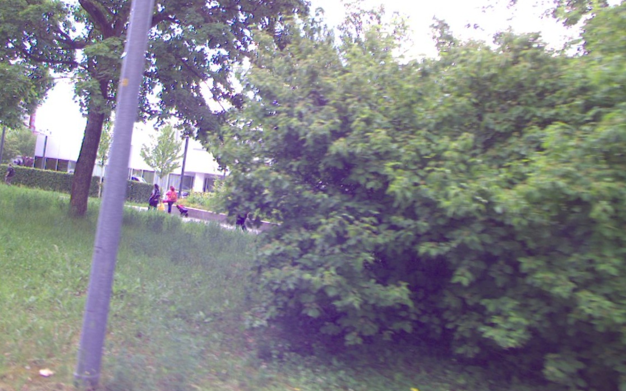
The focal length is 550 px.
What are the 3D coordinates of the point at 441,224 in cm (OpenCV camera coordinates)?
(103, 23, 465)

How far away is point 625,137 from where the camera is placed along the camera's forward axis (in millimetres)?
3940

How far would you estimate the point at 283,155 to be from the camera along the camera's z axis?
5925mm

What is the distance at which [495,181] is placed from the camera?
464 cm

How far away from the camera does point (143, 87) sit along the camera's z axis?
3.58 metres

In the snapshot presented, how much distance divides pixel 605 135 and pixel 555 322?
1.39 metres

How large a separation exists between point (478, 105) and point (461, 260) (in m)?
1.72

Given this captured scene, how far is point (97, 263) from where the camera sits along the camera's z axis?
305 inches

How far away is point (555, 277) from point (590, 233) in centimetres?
44

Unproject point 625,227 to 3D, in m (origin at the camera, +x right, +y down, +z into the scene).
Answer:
(2.17, 0.21, 4.17)

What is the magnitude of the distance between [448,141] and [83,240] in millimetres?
7535

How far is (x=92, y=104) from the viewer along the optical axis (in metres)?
8.76

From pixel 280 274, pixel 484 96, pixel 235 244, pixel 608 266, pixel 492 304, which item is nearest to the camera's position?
pixel 608 266

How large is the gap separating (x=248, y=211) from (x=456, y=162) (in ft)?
6.99

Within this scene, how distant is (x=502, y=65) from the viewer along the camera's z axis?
203 inches

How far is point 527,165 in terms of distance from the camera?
4.91 meters

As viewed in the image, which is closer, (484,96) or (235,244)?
(484,96)

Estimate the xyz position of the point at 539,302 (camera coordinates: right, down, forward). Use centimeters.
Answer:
(169, 77, 443)

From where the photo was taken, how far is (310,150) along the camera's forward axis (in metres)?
5.29

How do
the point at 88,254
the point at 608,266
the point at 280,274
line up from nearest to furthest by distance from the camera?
the point at 608,266, the point at 280,274, the point at 88,254

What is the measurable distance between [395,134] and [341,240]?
1188 millimetres

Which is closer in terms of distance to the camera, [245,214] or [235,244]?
[245,214]

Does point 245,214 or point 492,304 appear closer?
point 492,304
